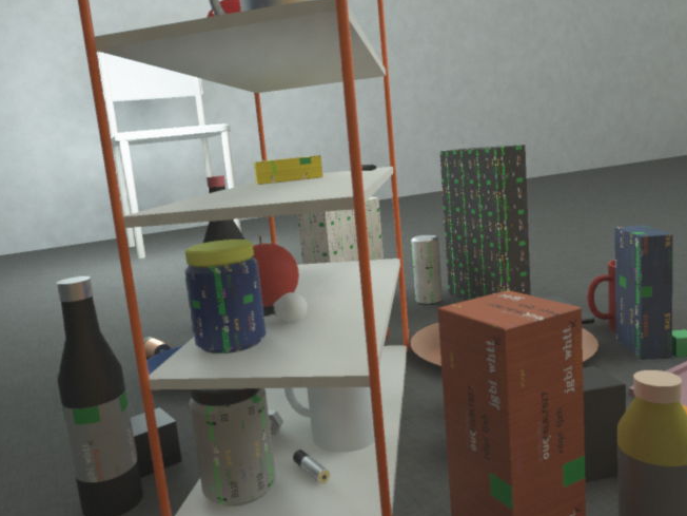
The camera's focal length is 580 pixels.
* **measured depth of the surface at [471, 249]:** 1.127 m
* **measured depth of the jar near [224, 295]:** 0.519 m
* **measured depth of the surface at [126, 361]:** 0.989 m
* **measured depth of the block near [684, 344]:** 0.820 m
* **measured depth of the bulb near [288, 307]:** 0.599 m
